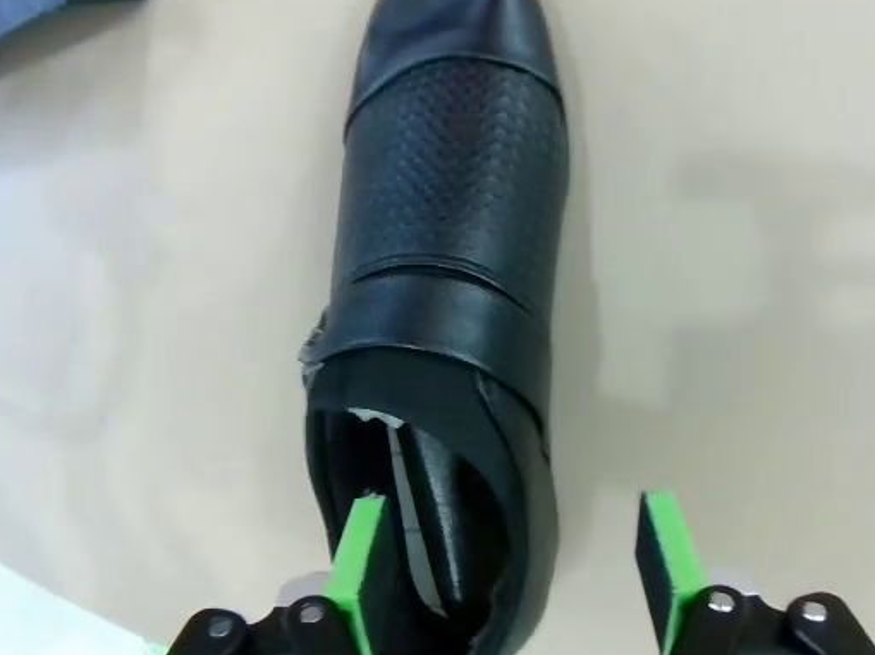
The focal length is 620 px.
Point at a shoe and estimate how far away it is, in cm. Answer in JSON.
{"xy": [425, 358], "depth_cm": 15.9}
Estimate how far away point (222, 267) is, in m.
0.28
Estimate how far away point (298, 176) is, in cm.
25.6
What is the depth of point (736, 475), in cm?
23.3
